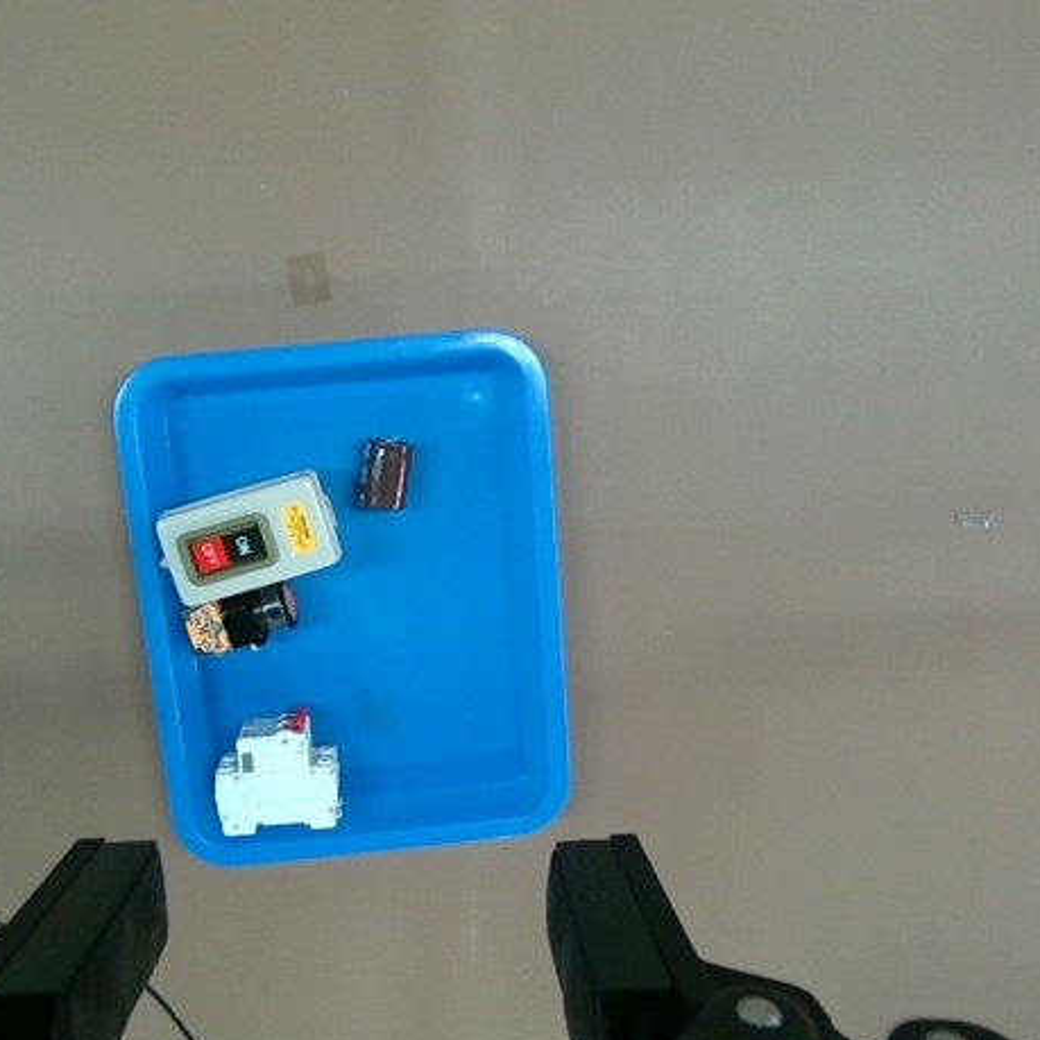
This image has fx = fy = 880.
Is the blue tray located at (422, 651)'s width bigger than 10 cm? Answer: yes
